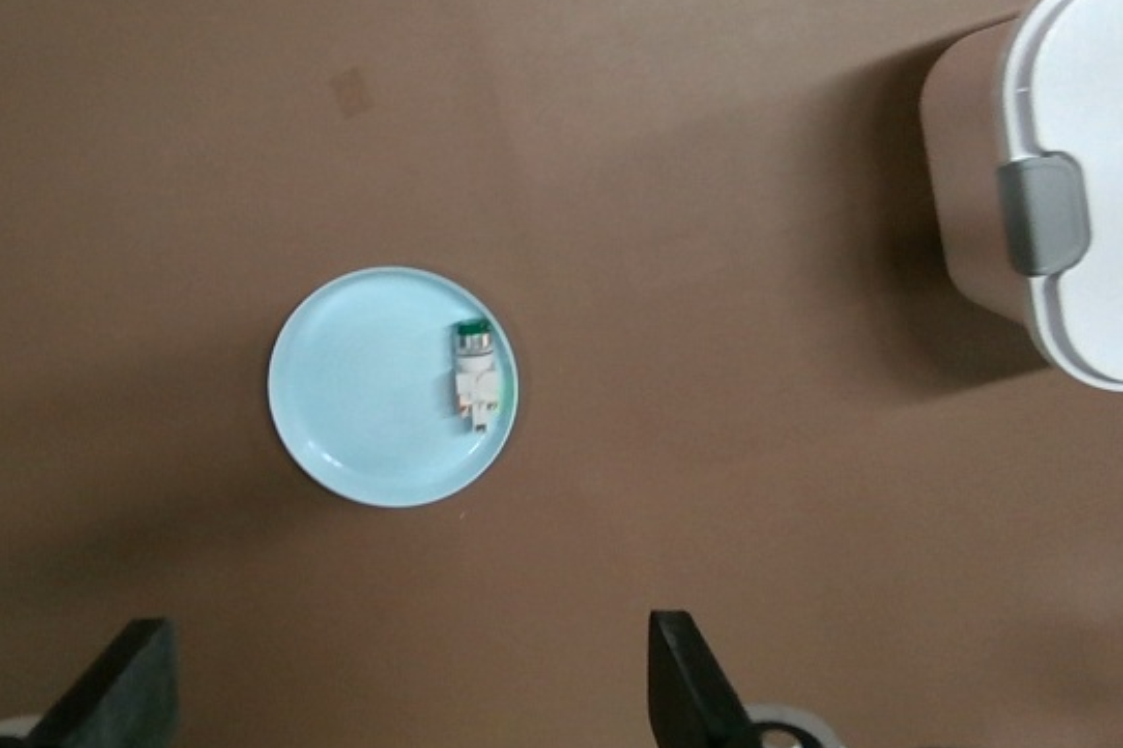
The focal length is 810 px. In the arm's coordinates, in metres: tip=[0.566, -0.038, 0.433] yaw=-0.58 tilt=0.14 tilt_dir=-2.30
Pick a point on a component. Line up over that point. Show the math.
Component: at (475, 380)
Spot straight below the gripper: (465, 278)
Offset right in the image ≈ 0.007 m
Offset up in the image ≈ -0.067 m
Image right, in the arm's axes = (cos(yaw), sin(yaw)) = (cos(-0.58), sin(-0.58)) = (0.836, -0.548)
Image up, in the arm's axes = (-sin(yaw), cos(yaw)) = (0.548, 0.836)
Move = offset right × image right + offset up × image up = 0.007 × (0.836, -0.548) + (-0.067) × (0.548, 0.836) = (-0.031, -0.060) m
Goal = tip + move = (0.566, -0.038) + (-0.031, -0.060) = (0.535, -0.098) m
Length of the move = √((-0.031)² + (-0.060)²) = 0.068 m
Lined up before moving (within 0.02 m)? 0.068 ≥ 0.02, so no
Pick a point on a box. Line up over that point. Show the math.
Box: at (1072, 158)
Spot straight below the gripper: (465, 278)
Offset right in the image ≈ 0.329 m
Offset up in the image ≈ 0.084 m
Image right, in the arm's axes = (cos(yaw), sin(yaw)) = (cos(-0.58), sin(-0.58)) = (0.836, -0.548)
Image up, in the arm's axes = (-sin(yaw), cos(yaw)) = (0.548, 0.836)
Move = offset right × image right + offset up × image up = 0.329 × (0.836, -0.548) + 0.084 × (0.548, 0.836) = (0.321, -0.110) m
Goal = tip + move = (0.566, -0.038) + (0.321, -0.110) = (0.887, -0.148) m
Length of the move = √(0.321² + (-0.110)²) = 0.339 m
Lined up before moving (within 0.02 m)? 0.339 ≥ 0.02, so no
